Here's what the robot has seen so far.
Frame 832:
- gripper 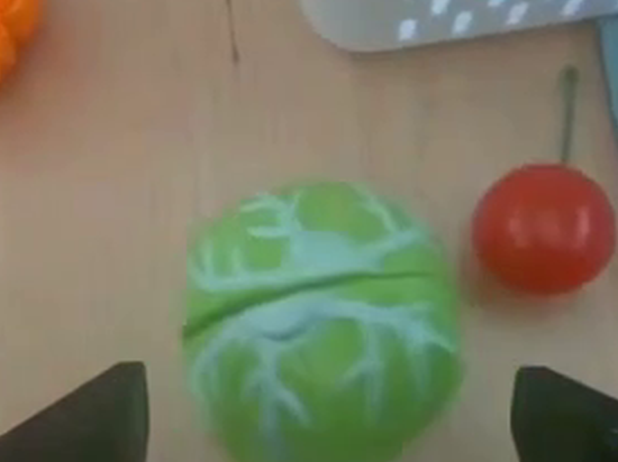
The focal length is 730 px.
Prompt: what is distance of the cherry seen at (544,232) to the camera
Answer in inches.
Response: 5.4

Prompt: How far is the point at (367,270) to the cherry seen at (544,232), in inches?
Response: 1.7

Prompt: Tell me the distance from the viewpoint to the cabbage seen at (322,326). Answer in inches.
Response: 4.3

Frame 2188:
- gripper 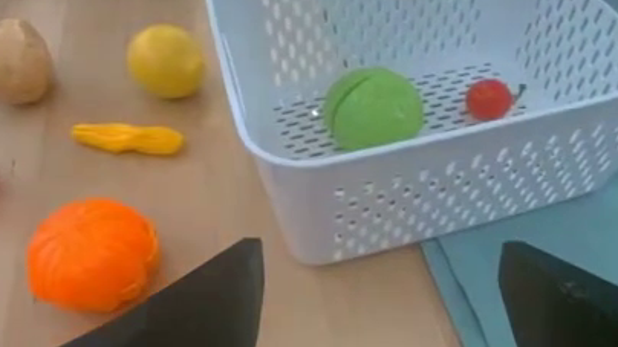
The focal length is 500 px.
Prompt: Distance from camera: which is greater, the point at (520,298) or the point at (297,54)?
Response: point at (297,54)

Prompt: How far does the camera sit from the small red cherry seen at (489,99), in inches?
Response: 10.9

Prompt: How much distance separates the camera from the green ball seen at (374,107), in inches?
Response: 9.8

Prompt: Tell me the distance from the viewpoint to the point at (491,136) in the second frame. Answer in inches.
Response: 7.0

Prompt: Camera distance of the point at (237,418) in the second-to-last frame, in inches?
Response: 4.4

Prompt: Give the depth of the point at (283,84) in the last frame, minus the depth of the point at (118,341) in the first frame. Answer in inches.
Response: 6.2

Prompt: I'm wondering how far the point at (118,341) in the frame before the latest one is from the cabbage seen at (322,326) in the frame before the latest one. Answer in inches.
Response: 2.4

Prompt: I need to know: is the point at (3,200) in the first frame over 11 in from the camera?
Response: no

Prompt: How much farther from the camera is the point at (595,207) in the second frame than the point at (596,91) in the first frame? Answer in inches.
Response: 3.2

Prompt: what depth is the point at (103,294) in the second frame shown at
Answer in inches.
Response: 8.4

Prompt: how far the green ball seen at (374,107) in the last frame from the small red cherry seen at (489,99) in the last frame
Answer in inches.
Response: 3.0

